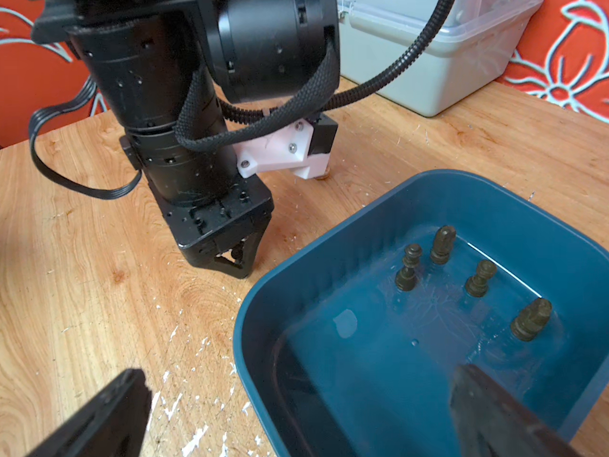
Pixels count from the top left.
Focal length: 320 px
**Length of the straight line joining the spot at (116, 433) and the spot at (535, 352)?
1) 28.2 centimetres 2) 16.4 centimetres**
1)

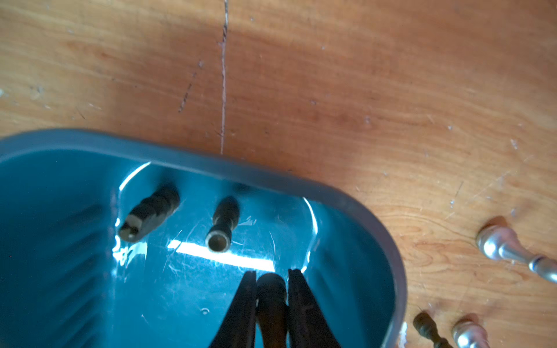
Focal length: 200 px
**Length of the straight line joining the spot at (180, 196) and the spot at (199, 281)?
1) 6.2 centimetres 2) 3.3 centimetres**
1)

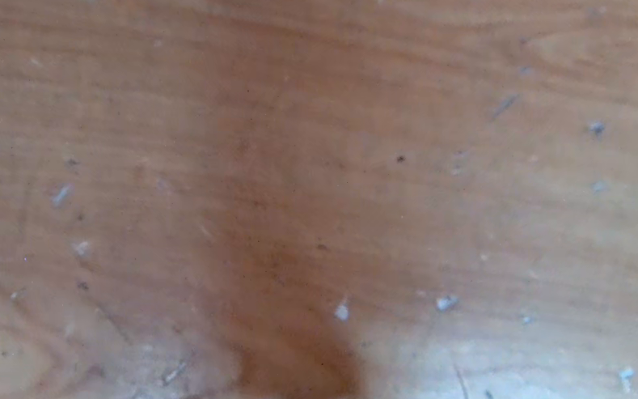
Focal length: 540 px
**Length of the straight line joining the spot at (200, 354) and the spot at (246, 214)?
1) 2.7 centimetres 2) 7.8 centimetres 3) 4.6 centimetres**
1)

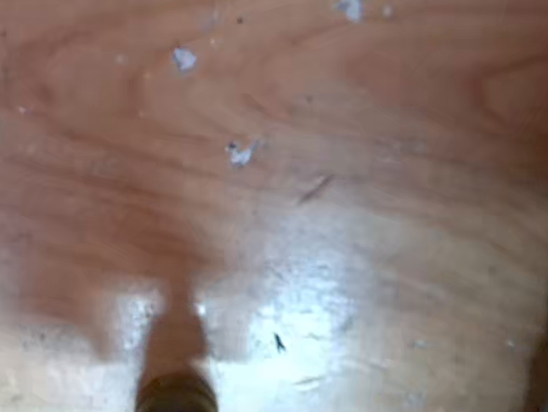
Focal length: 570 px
**Length of the straight line joining the spot at (460, 369) and the spot at (288, 369)?
1) 5.1 centimetres 2) 3.3 centimetres**
2)

